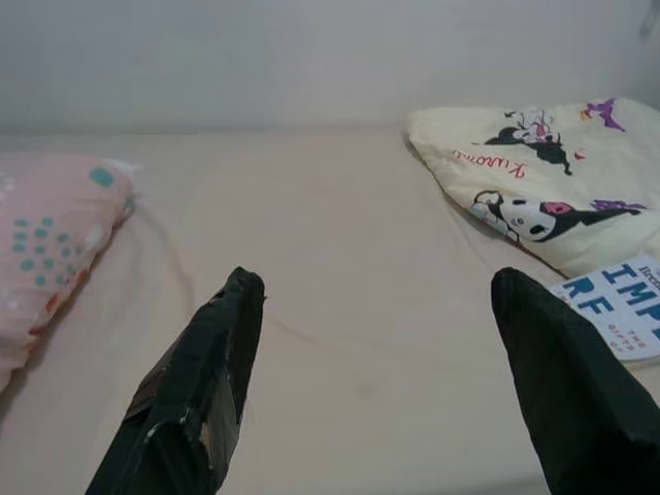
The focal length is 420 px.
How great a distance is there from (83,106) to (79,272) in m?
0.532

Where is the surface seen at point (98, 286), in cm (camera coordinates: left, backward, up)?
(34.2, -61.1, -5.4)

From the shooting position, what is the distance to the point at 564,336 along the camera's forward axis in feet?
0.247

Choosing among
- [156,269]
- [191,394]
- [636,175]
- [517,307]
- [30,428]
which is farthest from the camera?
[636,175]

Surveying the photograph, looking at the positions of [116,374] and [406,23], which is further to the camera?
[406,23]

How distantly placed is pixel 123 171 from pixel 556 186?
0.762m

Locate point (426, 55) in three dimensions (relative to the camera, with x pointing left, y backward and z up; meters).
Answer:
(-0.210, -0.972, 0.446)

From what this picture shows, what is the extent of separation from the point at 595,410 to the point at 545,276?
65.0cm

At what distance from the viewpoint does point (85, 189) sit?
2.042ft

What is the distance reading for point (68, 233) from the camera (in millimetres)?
564

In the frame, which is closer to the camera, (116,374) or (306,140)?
(116,374)

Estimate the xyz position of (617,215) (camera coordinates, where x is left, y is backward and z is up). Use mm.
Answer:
(-413, -620, 50)

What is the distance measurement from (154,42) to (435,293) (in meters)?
0.758

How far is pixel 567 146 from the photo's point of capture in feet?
2.910

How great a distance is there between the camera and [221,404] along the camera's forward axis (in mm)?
72

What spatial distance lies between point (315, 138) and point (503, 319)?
0.926 meters

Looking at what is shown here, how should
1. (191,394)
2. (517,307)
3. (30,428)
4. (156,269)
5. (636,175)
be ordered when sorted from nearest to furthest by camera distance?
(191,394) < (517,307) < (30,428) < (156,269) < (636,175)

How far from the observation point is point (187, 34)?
0.870 metres

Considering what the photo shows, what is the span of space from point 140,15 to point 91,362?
0.691m

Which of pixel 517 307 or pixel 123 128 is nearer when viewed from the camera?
pixel 517 307

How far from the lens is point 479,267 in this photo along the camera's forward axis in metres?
0.664

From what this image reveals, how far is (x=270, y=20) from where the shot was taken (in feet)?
2.872

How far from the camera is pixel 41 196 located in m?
0.560
